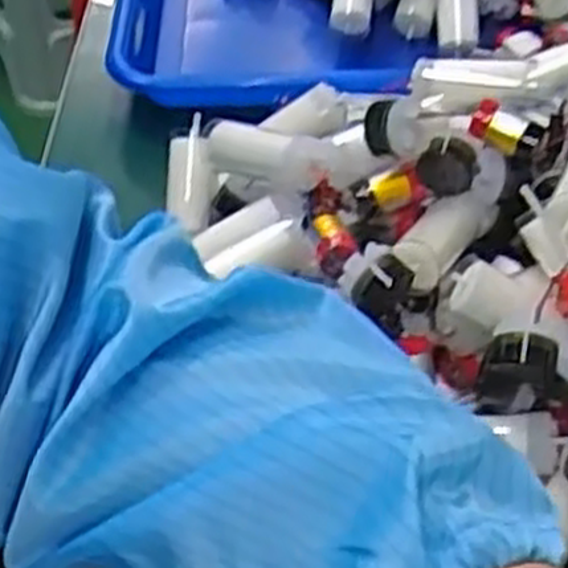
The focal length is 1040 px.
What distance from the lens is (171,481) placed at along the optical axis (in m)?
0.272

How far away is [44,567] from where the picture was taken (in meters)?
0.307

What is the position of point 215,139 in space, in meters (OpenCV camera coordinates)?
(-0.028, -0.058, 0.436)

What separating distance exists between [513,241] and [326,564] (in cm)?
20.5

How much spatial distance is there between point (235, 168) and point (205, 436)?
0.181 metres

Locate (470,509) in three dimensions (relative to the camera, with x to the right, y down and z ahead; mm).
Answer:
(44, 53, 243)

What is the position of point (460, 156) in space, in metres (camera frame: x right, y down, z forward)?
(0.064, -0.045, 0.385)

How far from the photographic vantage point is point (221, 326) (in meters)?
0.310

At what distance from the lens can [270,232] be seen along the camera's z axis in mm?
414

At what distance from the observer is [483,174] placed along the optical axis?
39.1cm

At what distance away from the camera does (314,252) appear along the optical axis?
14.93 inches

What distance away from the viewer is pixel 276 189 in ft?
1.411

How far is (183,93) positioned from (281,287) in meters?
0.227

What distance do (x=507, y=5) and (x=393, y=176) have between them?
22.1 centimetres

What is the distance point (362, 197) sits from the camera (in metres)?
0.402

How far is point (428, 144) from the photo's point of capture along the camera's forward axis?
386 millimetres

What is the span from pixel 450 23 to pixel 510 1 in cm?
3.6

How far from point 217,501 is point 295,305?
7.8cm
